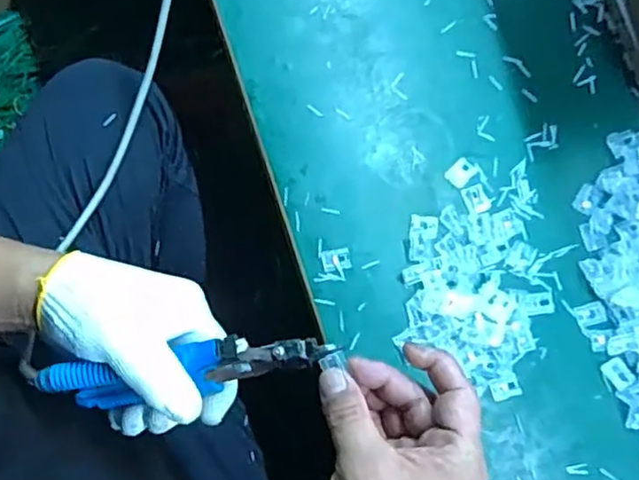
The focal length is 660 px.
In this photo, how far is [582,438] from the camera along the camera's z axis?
50.5 cm

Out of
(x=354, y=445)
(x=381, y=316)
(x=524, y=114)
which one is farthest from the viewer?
(x=524, y=114)

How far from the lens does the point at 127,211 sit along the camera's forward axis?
0.58 metres

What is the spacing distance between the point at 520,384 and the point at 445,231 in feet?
0.41

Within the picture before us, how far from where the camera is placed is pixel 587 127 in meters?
0.56

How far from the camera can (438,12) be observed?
568 millimetres

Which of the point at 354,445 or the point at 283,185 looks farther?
the point at 283,185

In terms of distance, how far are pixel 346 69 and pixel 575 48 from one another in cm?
18.4

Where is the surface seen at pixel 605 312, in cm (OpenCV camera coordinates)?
(20.6, 5.7, 52.1)

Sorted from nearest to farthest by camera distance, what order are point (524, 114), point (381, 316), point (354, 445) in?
point (354, 445)
point (381, 316)
point (524, 114)

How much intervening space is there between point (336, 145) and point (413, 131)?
0.06 meters

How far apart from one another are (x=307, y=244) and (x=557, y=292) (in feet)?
0.63

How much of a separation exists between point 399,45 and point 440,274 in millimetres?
186

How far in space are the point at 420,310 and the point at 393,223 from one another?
0.07 metres

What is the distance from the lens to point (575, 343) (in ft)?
1.70

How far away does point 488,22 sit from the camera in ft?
1.88

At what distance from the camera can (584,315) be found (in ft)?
1.72

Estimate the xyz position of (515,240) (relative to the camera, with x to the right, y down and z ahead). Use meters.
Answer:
(0.143, 0.003, 0.528)

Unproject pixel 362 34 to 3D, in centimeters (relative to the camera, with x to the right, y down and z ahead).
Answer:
(2.9, -16.1, 55.2)

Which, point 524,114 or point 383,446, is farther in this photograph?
point 524,114

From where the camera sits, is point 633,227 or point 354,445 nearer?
point 354,445

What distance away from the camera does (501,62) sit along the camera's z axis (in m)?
0.57

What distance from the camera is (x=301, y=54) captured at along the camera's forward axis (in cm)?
53.8
